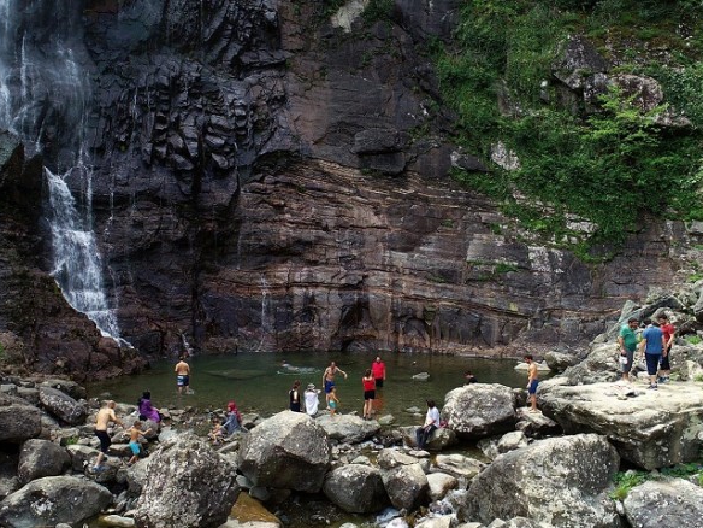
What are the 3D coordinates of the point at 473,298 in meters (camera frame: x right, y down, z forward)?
(6.00, 1.69, 30.78)

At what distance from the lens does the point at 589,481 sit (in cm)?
1012

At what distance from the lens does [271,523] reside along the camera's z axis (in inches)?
424

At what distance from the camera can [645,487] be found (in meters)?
9.73

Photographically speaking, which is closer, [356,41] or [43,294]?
[43,294]

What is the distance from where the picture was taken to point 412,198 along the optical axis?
110 ft

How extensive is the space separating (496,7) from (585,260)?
17.4 metres

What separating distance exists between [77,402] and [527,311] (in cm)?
2059

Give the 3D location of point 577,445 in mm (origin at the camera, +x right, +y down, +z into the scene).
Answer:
(3710, 2982, 10348)

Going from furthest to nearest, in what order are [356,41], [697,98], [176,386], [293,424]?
[356,41], [697,98], [176,386], [293,424]

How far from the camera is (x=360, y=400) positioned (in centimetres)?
1983

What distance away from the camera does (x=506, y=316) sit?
30.3 m

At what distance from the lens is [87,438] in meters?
14.6

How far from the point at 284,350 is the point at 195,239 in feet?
25.2

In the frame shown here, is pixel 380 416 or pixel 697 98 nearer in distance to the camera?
pixel 380 416

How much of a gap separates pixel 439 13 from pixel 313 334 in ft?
71.9

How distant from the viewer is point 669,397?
38.0 feet

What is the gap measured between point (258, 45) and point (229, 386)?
2288 centimetres

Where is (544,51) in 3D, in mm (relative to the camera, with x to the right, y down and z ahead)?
(10663, -11747, 34694)

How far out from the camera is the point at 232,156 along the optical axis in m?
34.1

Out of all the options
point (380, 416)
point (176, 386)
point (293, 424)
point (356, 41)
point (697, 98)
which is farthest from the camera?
point (356, 41)

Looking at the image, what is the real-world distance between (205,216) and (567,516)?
27115 mm

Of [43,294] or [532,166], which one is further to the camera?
[532,166]
